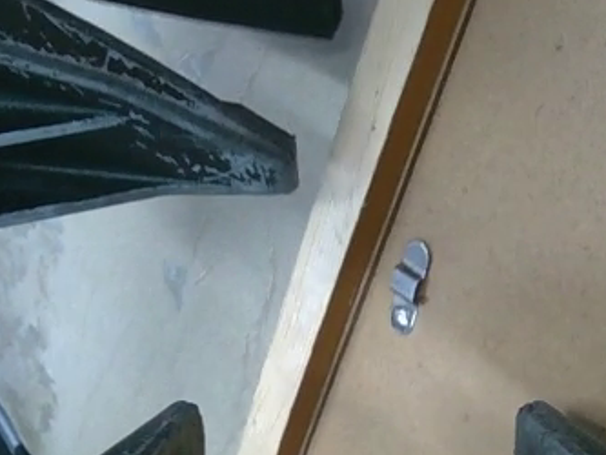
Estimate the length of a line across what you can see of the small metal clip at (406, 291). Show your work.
Actual size ≈ 2.2 cm
Edge pixels: (398, 331), (418, 240)
Apparent size = √((418 - 398)² + (331 - 240)²) = 93 px
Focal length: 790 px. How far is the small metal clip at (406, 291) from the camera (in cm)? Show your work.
Distance = focal length × actual size / apparent size = 790 × 2.2 / 93 = 18.7 cm
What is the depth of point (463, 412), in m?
0.174
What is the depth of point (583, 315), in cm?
14.8
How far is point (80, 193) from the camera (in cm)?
16.7
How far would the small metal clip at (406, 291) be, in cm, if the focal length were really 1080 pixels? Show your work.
Distance = focal length × actual size / apparent size = 1080 × 2.2 / 93 = 25.5 cm
